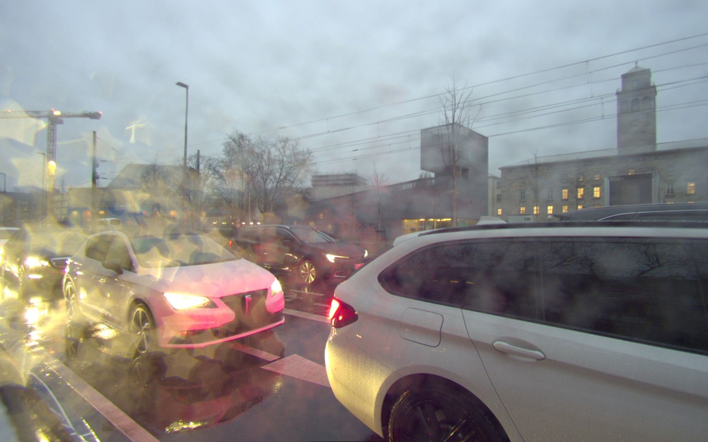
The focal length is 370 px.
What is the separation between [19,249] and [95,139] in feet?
100

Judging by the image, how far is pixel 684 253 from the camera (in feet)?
5.02

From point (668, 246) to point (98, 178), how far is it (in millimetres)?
39895

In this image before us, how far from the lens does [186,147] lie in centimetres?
1956

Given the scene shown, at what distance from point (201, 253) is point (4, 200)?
198 ft

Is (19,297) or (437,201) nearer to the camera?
(19,297)

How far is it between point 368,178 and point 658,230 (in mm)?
24940

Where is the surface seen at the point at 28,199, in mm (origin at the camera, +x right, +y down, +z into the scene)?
(-37264, -2318, 42881)

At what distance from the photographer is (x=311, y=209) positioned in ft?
193

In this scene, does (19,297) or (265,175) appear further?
(265,175)

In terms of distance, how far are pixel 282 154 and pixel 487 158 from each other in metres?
44.5

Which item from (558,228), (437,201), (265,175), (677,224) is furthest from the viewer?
(265,175)

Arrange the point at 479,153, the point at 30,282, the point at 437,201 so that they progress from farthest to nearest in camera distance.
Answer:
the point at 479,153 → the point at 437,201 → the point at 30,282

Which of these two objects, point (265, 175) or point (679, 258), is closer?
point (679, 258)

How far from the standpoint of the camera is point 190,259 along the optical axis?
6.04 meters

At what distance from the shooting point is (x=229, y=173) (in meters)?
65.6

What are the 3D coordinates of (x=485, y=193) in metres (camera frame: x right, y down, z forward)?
(17.95, -3.36, 48.32)

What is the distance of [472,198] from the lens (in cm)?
4533

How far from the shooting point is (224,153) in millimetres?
64710

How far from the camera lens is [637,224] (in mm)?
1619

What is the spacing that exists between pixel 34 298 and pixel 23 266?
77 cm

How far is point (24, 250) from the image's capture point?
8.71m

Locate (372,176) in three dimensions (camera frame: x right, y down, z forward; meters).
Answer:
(1.70, -2.96, 25.79)
